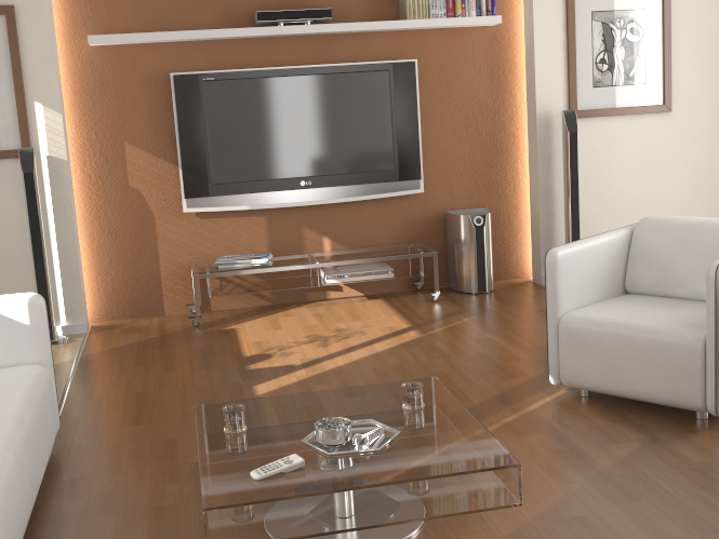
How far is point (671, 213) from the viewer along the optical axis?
662 cm

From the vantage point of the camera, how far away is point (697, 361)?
3.68 metres

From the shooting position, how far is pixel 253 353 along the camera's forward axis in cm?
523

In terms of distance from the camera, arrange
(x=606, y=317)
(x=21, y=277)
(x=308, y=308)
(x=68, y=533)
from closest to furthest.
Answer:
(x=68, y=533), (x=606, y=317), (x=21, y=277), (x=308, y=308)

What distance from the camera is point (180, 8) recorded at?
600cm

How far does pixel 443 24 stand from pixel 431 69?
1.12ft

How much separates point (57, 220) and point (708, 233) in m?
3.74

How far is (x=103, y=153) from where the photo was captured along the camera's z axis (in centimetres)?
606

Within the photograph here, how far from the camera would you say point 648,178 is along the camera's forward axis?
654cm

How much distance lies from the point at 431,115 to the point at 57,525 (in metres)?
4.00

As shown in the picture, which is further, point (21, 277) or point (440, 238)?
point (440, 238)

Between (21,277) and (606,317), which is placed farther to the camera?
(21,277)

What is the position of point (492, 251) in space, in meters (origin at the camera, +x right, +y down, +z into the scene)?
(0.89, -0.12, 6.39)

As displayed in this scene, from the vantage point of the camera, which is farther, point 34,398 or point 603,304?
point 603,304

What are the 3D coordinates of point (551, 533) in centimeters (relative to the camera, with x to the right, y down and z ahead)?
(59, 81, 296)

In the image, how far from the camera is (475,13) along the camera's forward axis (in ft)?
20.3

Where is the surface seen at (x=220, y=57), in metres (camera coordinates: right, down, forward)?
(-0.89, -1.35, 6.10)

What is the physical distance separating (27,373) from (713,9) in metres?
5.05

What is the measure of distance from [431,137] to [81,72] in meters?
2.30

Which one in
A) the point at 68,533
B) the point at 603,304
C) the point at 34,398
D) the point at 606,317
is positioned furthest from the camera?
the point at 603,304

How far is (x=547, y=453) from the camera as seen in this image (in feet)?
11.8

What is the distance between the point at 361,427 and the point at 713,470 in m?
1.26

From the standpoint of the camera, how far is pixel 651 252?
14.4 ft
